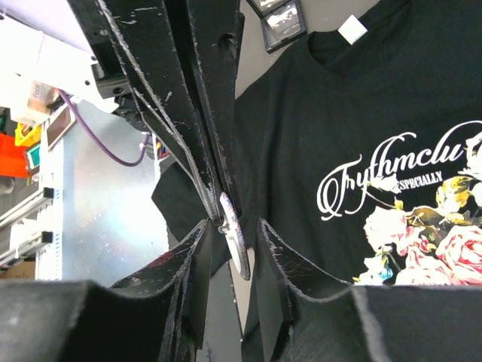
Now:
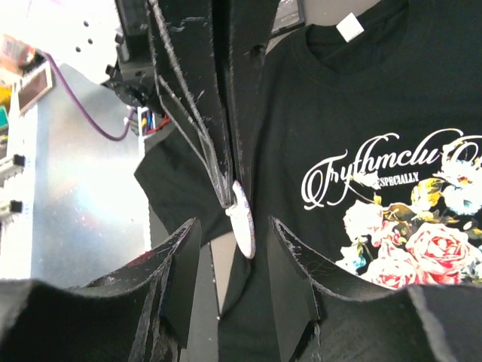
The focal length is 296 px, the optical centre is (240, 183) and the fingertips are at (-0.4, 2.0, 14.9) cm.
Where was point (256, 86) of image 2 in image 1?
[231, 82]
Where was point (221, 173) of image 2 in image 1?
[204, 185]
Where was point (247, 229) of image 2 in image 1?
[237, 245]
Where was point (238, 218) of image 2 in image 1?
[230, 235]
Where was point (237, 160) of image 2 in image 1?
[221, 168]
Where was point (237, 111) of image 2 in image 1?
[213, 112]
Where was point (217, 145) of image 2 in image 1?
[195, 153]
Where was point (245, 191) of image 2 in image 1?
[232, 203]
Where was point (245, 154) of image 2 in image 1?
[229, 160]
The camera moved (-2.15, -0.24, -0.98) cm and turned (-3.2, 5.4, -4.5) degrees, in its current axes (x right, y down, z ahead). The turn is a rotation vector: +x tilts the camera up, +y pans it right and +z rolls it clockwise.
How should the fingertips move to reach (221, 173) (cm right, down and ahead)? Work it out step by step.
Same point in image 1: (204, 185)
Lens distortion: small
With the camera's turn undone = (204, 185) rotated by (3.2, -5.4, 4.5) degrees = (176, 164)
Parallax in x = 176 - 221 = -45 px
Pixels from centre = 176 - 240 = -64 px
Depth = (focal length * move right - pixels from centre * move ahead) / parallax = (296 * (-2.15) - (-64) * (-0.98)) / (-45) = (-636.4 - 62.72) / (-45) = -699.12 / (-45) = 15.5 cm
Right of the camera = (x - centre x) * depth / focal length = (221 - 240) * 15.5 / 296 = -1.0 cm
Down from the camera = (y - centre y) * depth / focal length = (173 - 183) * 15.5 / 296 = -0.5 cm
Offset = (right, down, depth) - fingertips = (-1.0, -0.5, 15.5) - (-0.4, 2.0, 14.9) = (-0.6, -2.5, 0.6) cm
Between the fingers? no
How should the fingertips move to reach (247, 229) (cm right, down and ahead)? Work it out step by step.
Same point in image 1: (237, 245)
Lens distortion: small
With the camera's turn undone = (237, 245) rotated by (3.2, -5.4, 4.5) degrees = (205, 227)
Parallax in x = 205 - 247 = -42 px
Pixels from centre = 205 - 240 = -35 px
Depth = (focal length * move right - pixels from centre * move ahead) / parallax = (296 * (-2.15) - (-35) * (-0.98)) / (-42) = (-636.4 - 34.3) / (-42) = -670.7 / (-42) = 16.0 cm
Right of the camera = (x - centre x) * depth / focal length = (247 - 240) * 16.0 / 296 = 0.4 cm
Down from the camera = (y - centre y) * depth / focal length = (229 - 183) * 16.0 / 296 = 2.5 cm
Offset = (right, down, depth) - fingertips = (0.4, 2.5, 16.0) - (-0.4, 2.0, 14.9) = (0.8, 0.5, 1.1) cm
Between the fingers? maybe
